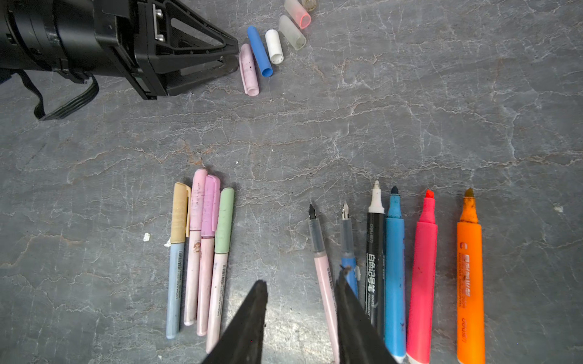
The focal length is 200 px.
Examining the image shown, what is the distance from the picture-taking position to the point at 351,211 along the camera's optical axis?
0.617 feet

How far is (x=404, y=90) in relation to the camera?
20.0 cm

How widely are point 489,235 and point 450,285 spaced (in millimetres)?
49

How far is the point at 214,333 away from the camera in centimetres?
18.4

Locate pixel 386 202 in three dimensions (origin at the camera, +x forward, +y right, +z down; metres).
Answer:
(0.184, 0.080, 0.021)

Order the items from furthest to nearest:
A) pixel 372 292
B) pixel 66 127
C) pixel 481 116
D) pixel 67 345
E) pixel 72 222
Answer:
pixel 66 127 > pixel 72 222 > pixel 67 345 > pixel 481 116 > pixel 372 292

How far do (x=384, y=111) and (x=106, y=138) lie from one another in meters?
0.33

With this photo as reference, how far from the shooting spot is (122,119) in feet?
0.86

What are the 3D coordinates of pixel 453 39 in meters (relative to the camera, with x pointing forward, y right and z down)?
(0.200, 0.153, -0.125)

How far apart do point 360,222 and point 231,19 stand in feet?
0.90

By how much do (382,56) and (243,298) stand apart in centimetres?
26.0

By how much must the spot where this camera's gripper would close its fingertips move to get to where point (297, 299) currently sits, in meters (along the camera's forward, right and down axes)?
(0.087, 0.000, 0.051)

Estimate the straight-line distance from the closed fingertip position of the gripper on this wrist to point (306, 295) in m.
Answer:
0.10

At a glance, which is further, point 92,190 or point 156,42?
point 92,190

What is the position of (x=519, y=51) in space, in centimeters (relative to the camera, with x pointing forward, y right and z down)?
(18.6, 20.4, -10.7)

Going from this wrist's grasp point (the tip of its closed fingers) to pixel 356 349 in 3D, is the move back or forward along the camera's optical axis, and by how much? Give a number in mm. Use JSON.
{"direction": "back", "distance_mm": 34}

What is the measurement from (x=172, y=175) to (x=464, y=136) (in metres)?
0.29

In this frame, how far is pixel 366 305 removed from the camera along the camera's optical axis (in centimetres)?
16.3

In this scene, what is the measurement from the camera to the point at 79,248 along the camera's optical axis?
237mm

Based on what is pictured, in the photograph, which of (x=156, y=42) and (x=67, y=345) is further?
(x=67, y=345)

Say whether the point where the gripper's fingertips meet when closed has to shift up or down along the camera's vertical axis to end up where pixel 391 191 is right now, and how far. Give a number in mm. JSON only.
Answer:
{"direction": "up", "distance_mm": 39}

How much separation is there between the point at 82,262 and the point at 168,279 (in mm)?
115

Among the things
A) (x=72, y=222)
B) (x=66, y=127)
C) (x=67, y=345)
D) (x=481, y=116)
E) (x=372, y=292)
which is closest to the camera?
(x=372, y=292)

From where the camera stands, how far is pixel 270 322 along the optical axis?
18.3cm

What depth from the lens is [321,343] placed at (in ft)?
0.57

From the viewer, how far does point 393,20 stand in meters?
0.22

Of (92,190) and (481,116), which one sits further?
(92,190)
